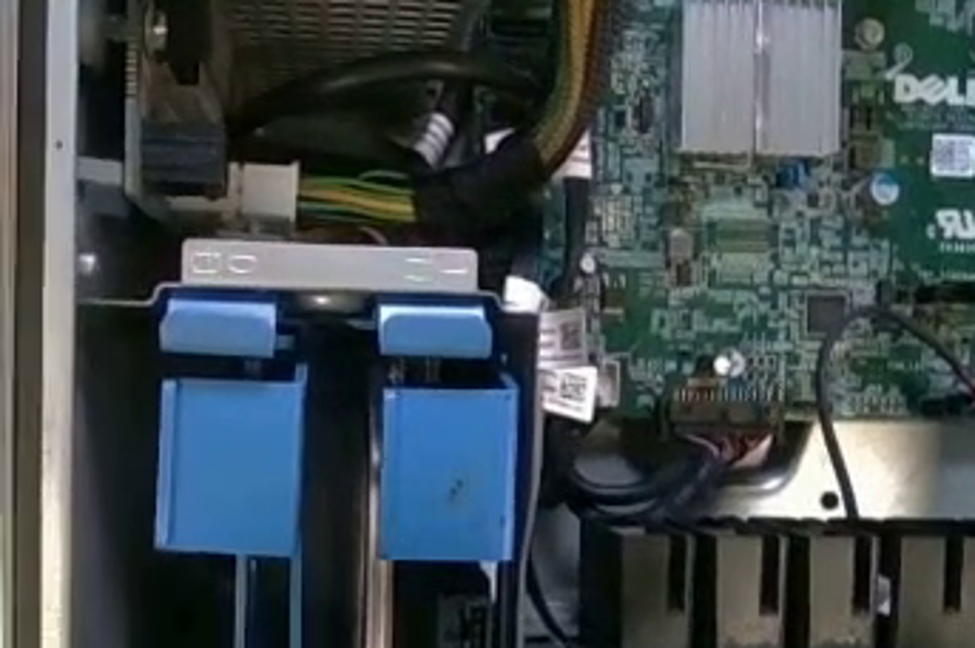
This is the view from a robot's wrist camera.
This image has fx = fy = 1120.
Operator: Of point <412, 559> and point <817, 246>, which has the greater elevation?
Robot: point <412, 559>
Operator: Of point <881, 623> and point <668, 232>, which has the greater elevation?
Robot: point <881, 623>
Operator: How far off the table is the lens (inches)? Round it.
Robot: 13
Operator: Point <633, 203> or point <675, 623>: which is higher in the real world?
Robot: point <675, 623>
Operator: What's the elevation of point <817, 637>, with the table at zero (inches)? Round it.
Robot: 4
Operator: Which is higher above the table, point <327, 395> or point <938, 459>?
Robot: point <327, 395>
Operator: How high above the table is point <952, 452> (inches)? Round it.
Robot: 0
